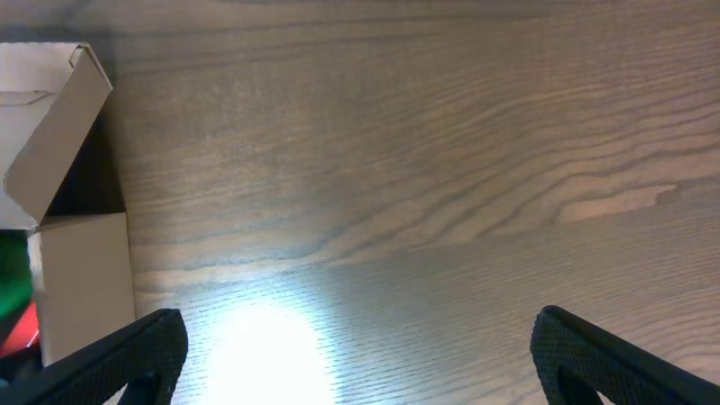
- Looking down the gripper's axis, how far ahead of the tips is the box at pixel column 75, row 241?
- ~145 mm
- Is the box positioned to the left or right of the gripper in this frame?
- left
